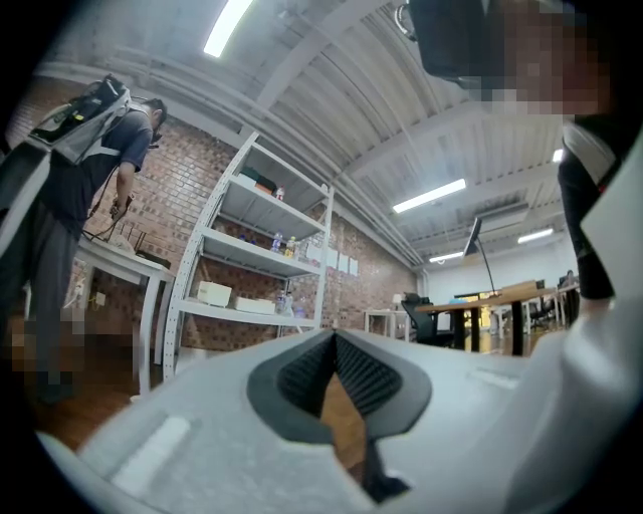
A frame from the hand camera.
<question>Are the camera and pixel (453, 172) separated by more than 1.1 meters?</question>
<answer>yep</answer>
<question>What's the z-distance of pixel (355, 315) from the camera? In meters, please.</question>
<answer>2.27</answer>
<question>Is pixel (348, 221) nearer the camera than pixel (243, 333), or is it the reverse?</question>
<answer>pixel (243, 333)</answer>
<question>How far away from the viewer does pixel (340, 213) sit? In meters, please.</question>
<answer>2.52</answer>
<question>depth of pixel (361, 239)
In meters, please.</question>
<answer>2.81</answer>
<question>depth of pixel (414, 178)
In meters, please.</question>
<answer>2.17</answer>
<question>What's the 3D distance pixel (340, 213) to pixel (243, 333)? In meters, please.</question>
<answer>2.20</answer>
